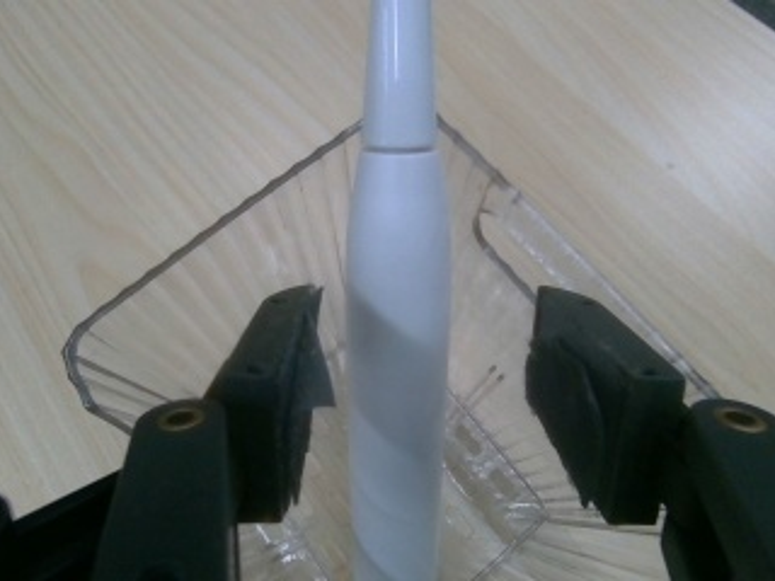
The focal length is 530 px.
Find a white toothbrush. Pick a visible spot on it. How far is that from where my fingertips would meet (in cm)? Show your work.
Where the fingertips would meet: pixel (418, 321), depth ≈ 11.2 cm
White toothbrush: pixel (398, 315), depth ≈ 11.2 cm
Forward = object depth − fingertip depth = 11.2 − 11.2 = 0.0 cm
Right of the fingertips ≈ -0.4 cm
Down from the fingertips ≈ -0.1 cm
Total distance = √(forward² + right² + down²) = √(0.0² + (-0.4)² + (-0.1)²) = 0.4 cm
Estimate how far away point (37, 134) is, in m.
0.253
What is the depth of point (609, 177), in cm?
24.8
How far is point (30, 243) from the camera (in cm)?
23.1
